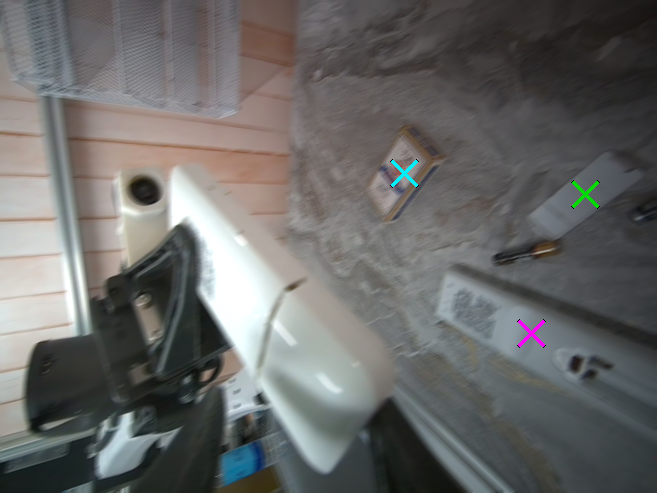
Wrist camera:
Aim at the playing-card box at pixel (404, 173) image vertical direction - up
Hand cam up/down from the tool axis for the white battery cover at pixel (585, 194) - up
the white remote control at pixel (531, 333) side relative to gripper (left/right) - right
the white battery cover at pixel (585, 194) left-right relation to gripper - right
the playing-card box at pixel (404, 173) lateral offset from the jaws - right: 131 millimeters
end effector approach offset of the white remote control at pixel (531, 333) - 95 millimeters
